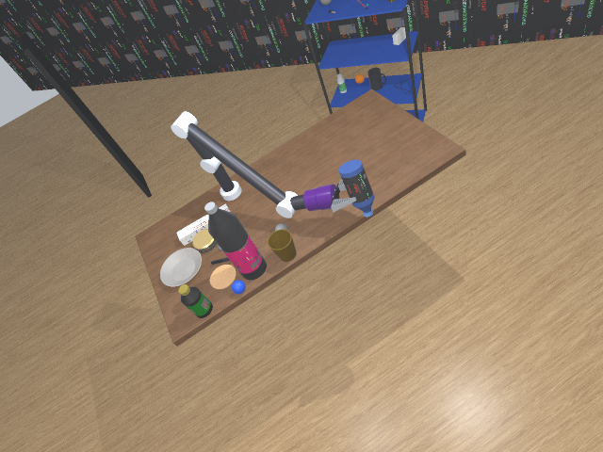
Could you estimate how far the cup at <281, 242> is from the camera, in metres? 1.4 metres from the camera.
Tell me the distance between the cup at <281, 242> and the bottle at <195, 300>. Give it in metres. It's about 0.3 metres.
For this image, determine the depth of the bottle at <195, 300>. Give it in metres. 1.2 metres from the camera.
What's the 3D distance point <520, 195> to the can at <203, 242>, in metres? Around 1.7 metres, point to point.
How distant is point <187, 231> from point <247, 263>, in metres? About 0.3 metres apart.
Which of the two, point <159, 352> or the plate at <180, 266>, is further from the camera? Looks like point <159, 352>.
